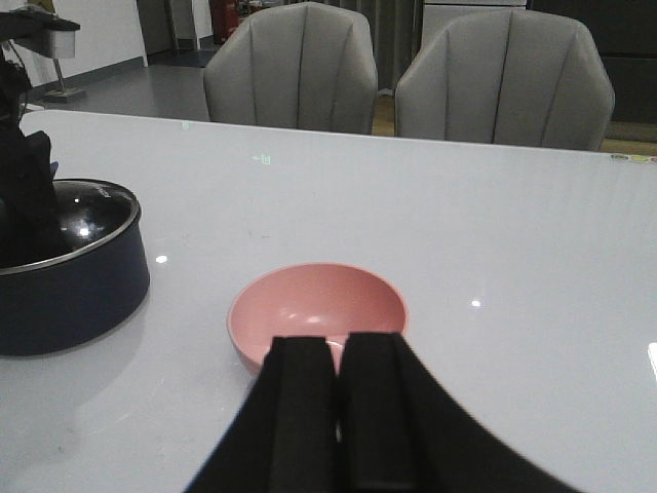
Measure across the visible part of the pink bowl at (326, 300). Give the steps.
Real span ≈ 13.5 cm
Opposite edges: (228, 322), (405, 309)
Span in pixels = √((405 - 228)² + (322 - 309)²) = 177 px
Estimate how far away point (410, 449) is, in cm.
8.2
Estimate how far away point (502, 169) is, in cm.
76.7
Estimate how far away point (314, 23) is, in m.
1.381
